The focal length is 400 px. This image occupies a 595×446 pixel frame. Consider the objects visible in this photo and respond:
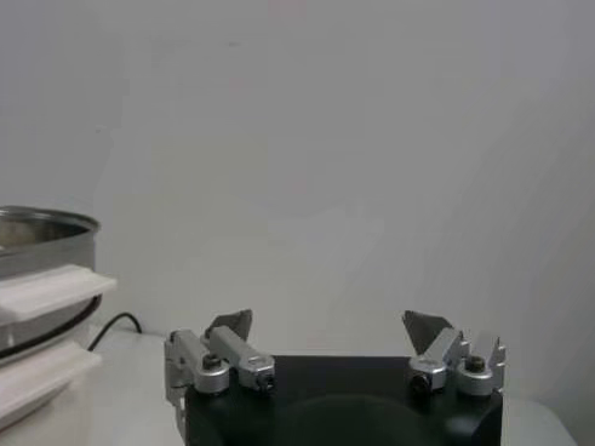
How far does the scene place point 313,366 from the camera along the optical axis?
0.16m

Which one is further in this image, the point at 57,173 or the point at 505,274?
the point at 57,173

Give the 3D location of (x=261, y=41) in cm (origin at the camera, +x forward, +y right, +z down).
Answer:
(57.5, -5.2, -26.2)

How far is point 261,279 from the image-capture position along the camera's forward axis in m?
0.61

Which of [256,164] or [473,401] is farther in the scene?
[256,164]

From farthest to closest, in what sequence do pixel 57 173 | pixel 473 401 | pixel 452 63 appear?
pixel 57 173 → pixel 452 63 → pixel 473 401

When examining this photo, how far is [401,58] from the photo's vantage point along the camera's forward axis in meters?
0.53

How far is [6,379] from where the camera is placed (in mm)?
256

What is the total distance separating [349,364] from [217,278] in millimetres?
485

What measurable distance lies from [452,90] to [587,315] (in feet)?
1.13

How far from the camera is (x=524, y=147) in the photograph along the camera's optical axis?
0.50 metres

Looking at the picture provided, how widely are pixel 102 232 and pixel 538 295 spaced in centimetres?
66.4

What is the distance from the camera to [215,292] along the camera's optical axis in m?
0.63

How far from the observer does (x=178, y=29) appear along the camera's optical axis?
23.74 inches

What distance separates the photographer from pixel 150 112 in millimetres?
623

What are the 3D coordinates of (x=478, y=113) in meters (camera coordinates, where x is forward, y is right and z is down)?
(0.511, 0.237, -0.144)

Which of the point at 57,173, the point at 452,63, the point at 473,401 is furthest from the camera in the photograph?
the point at 57,173

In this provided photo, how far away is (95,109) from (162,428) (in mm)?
489

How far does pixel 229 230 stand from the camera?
0.61 metres

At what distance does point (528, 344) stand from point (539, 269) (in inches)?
4.12

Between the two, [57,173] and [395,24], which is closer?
[395,24]

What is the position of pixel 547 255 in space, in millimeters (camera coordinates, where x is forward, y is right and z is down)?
(509, 329, 42)

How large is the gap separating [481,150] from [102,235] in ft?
1.95
